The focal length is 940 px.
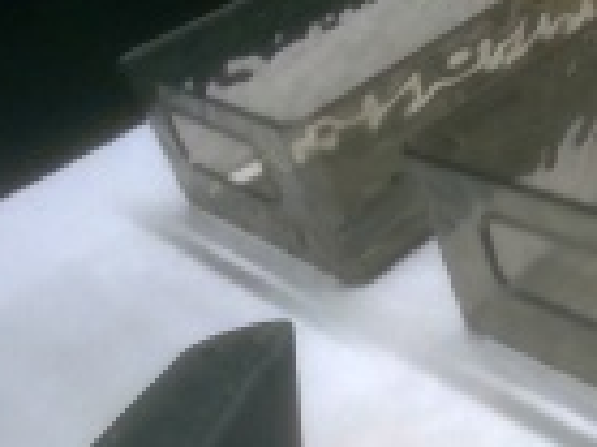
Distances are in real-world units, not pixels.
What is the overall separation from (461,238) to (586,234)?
6.3cm

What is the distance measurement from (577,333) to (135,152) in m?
0.354

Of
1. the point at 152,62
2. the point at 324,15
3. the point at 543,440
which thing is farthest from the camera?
the point at 324,15

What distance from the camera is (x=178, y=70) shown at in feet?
1.569

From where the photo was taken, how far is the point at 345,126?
360 millimetres

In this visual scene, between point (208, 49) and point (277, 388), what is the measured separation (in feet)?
1.372

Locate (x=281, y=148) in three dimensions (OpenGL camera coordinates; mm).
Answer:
(-4, 27, -358)

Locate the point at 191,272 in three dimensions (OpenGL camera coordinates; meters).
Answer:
(-0.045, -0.023, -0.441)

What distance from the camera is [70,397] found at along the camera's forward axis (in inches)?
15.35

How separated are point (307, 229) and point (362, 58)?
18.4 centimetres

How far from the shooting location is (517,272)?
0.948ft

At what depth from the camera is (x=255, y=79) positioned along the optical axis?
1.661 ft

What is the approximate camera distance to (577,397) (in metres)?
0.288

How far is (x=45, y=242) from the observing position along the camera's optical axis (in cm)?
51.7

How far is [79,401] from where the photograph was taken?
15.19 inches

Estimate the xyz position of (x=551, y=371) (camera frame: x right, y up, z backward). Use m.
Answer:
(0.085, -0.049, -0.302)

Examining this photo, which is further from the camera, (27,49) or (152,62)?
(27,49)

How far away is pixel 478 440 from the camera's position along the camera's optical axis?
0.947 ft

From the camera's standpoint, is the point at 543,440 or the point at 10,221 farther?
the point at 10,221

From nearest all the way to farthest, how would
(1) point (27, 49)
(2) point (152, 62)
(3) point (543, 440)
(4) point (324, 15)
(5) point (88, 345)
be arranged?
(3) point (543, 440)
(5) point (88, 345)
(2) point (152, 62)
(4) point (324, 15)
(1) point (27, 49)

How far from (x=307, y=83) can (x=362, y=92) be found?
0.168m

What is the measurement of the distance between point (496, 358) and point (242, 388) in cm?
25.6

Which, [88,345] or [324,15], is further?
[324,15]
